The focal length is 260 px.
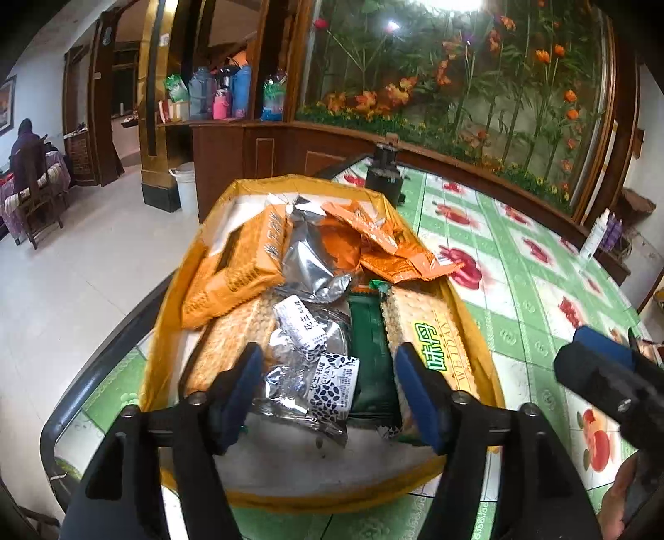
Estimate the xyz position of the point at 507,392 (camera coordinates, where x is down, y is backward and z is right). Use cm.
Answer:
(9.5, -16.2, 15.0)

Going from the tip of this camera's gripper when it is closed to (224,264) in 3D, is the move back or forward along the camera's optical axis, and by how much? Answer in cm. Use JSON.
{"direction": "forward", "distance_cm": 2.2}

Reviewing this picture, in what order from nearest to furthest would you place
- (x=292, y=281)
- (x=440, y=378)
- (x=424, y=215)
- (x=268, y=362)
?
(x=440, y=378) → (x=268, y=362) → (x=292, y=281) → (x=424, y=215)

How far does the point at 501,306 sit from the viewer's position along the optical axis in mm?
247

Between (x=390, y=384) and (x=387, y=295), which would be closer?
(x=390, y=384)

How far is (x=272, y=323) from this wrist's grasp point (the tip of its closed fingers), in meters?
0.034

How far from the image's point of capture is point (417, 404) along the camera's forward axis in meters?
0.086

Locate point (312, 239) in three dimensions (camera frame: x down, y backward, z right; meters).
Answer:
(-0.029, -0.180, -0.012)

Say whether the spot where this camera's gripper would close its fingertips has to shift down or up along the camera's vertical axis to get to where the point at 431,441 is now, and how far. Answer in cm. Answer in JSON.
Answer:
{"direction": "down", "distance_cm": 2.0}

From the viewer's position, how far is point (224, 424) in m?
0.068

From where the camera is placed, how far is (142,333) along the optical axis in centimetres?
14.3

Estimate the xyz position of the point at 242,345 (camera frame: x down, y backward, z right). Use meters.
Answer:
(0.034, -0.122, -0.044)

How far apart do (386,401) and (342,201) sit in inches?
9.40

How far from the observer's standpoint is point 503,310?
0.241 metres

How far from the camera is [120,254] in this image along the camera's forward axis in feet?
4.246

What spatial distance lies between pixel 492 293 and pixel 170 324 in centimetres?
31.9

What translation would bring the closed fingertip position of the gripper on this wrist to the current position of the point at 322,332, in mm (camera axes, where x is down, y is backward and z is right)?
(-6, -5, -4)

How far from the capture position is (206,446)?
0.178 feet

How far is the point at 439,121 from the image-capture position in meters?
1.060

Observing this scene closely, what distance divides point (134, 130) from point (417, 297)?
425.4 cm

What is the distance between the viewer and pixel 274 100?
1164mm

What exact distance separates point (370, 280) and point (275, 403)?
10.6 cm

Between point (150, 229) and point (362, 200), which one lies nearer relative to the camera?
point (362, 200)

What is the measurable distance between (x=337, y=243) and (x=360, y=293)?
0.046m

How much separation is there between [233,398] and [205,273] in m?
0.106

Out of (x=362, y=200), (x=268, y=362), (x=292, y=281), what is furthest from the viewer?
(x=362, y=200)

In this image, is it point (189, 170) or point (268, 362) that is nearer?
point (268, 362)
